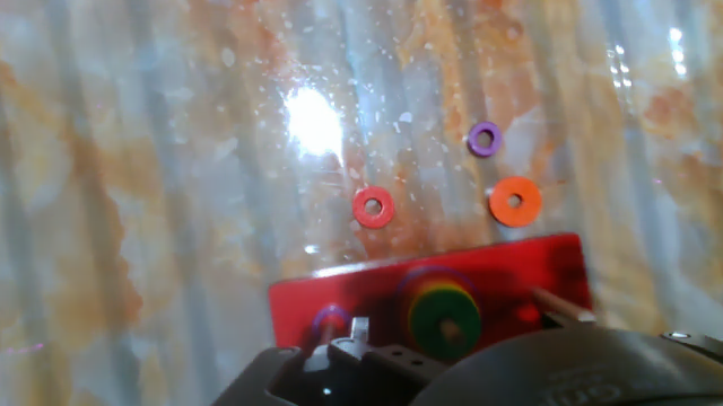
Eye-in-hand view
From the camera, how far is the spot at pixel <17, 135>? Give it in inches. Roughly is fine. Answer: Around 11 inches.
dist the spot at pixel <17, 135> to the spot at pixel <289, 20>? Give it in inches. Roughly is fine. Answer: Around 7 inches.
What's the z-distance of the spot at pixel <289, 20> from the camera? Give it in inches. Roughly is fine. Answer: Around 12 inches.
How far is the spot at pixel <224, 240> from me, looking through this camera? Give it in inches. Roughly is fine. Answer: Around 12 inches.
